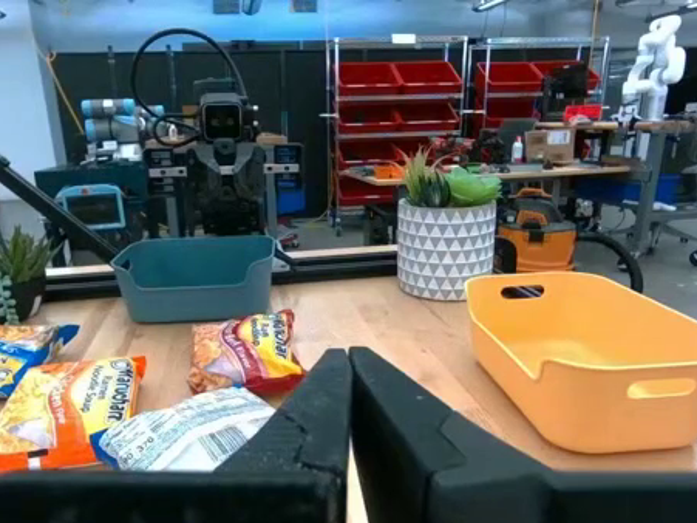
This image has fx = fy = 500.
(1) Would moving the gripper 500 millimetres in its pointing direction leave it still before the packet at (71, 399)? Yes or no?
Solution: No
(2) Horizontal and vertical move so the jaws point at the packet at (71, 399), in millimetres? Spell it out.
Solution: Left by one hundred ninety millimetres and down by one hundred seventy-two millimetres
